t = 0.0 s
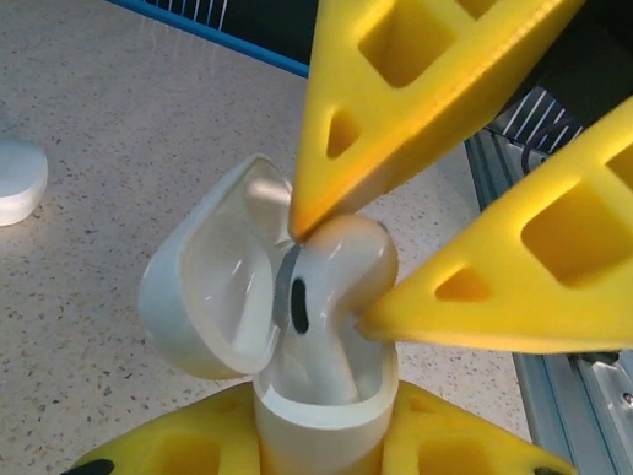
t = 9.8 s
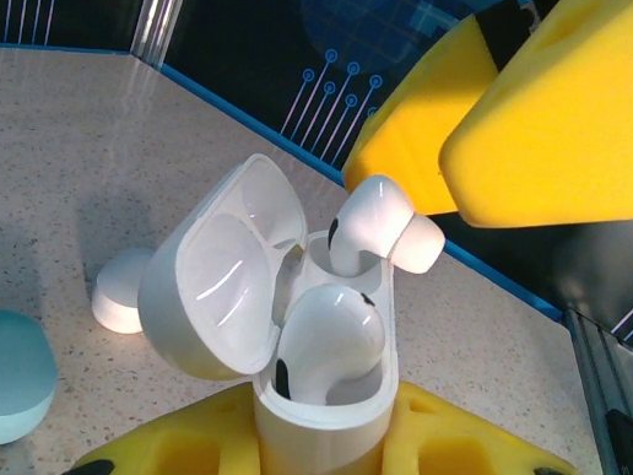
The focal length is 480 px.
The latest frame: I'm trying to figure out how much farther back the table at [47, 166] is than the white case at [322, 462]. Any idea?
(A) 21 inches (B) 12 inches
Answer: (B) 12 inches
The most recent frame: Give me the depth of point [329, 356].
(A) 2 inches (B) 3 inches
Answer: (B) 3 inches
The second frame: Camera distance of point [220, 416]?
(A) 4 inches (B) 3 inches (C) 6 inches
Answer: (B) 3 inches
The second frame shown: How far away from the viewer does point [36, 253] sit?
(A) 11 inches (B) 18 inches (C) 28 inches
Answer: (A) 11 inches
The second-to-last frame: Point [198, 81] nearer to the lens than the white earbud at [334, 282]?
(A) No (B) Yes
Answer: (A) No
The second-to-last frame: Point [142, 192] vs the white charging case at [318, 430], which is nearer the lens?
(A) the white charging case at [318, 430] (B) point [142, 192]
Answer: (A) the white charging case at [318, 430]
